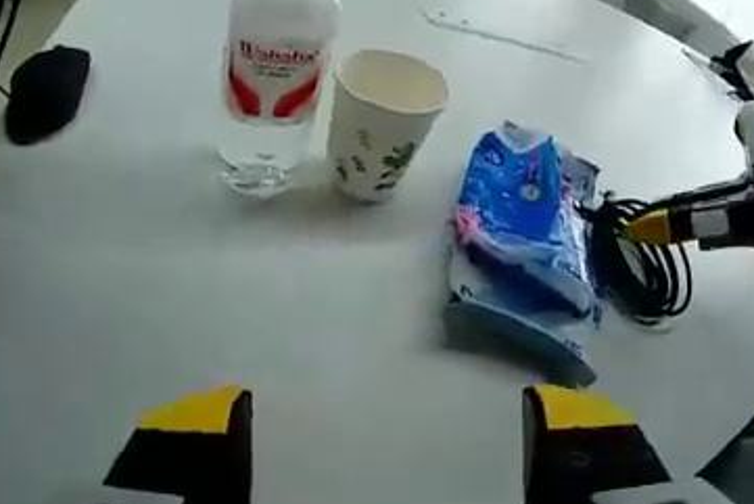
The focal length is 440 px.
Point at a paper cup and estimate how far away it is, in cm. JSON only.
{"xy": [385, 118], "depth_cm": 23.3}
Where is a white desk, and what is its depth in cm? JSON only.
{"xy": [230, 348], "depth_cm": 19.9}
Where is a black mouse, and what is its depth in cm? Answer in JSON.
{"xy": [44, 90], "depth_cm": 23.6}
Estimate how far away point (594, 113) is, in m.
0.523
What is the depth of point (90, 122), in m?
0.264
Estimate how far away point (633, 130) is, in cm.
54.0
